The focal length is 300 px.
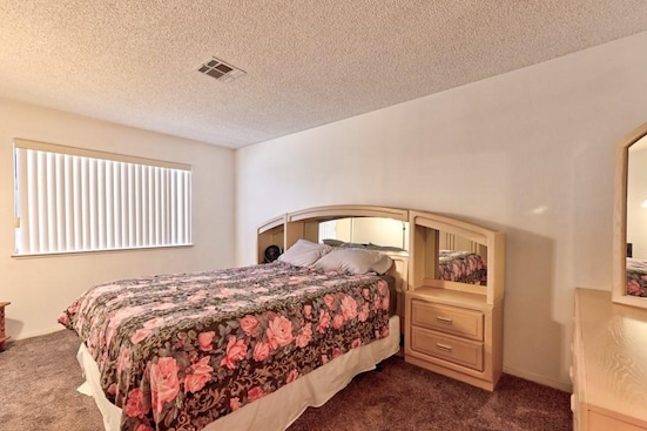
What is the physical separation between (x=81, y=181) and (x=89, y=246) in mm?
765

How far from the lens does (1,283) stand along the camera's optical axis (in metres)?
2.90

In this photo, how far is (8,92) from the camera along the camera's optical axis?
277 centimetres

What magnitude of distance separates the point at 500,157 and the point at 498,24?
0.97 meters

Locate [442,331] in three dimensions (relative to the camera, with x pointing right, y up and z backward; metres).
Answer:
(0.93, -0.92, -2.36)

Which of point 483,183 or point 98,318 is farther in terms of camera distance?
point 483,183

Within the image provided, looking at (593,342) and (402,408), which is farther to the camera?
(402,408)

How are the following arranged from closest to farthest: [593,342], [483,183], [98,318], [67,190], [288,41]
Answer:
[593,342] → [98,318] → [288,41] → [483,183] → [67,190]

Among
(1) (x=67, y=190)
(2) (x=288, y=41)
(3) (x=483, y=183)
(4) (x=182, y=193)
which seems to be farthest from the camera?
(4) (x=182, y=193)

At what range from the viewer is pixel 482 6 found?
1.76 metres

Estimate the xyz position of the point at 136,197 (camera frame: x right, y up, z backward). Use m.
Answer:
(-2.48, 0.23, -3.94)

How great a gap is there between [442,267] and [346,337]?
3.91 feet

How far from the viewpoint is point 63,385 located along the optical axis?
2091 mm

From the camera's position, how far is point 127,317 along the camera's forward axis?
1535 mm

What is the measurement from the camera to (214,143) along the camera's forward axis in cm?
463

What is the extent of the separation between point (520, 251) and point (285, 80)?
234 centimetres

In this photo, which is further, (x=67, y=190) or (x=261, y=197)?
(x=261, y=197)

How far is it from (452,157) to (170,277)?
2.65 meters

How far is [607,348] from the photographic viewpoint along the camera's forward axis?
1119 millimetres

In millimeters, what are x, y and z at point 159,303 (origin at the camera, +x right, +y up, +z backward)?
(-978, -526, -1742)

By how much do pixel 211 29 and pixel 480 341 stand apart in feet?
9.05

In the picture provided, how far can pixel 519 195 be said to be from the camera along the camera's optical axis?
7.85ft

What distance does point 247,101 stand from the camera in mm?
3014
